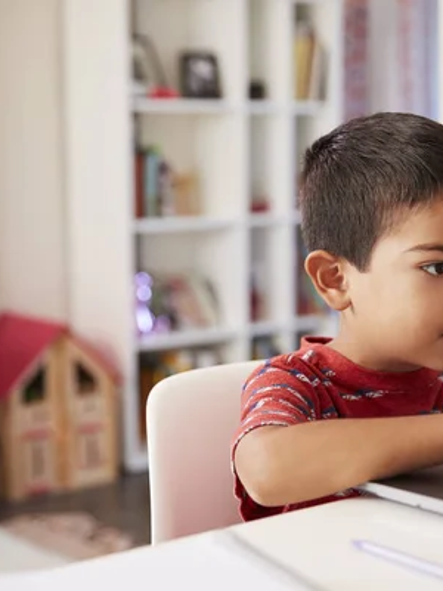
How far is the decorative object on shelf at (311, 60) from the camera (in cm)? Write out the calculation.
Endpoints: (306, 21), (306, 99)
Real size ≈ 30.7 cm
Apparent size = 99 − 21 = 78 px
Focal length ≈ 1130 px
Distance from the camera = focal length × real size / apparent size = 1130 × 30.7 / 78 = 444.8 cm
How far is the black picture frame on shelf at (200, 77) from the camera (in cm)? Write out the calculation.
Endpoints: (200, 51), (200, 98)
Real size ≈ 17.3 cm
Apparent size = 98 − 51 = 47 px
Distance from the camera = focal length × real size / apparent size = 1130 × 17.3 / 47 = 415.9 cm
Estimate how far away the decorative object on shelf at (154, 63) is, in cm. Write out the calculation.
Endpoints: (134, 33), (166, 98)
Real size ≈ 26.1 cm
Apparent size = √((166 − 134)² + (98 − 33)²) = 72 px
Distance from the camera = focal length × real size / apparent size = 1130 × 26.1 / 72 = 409.6 cm
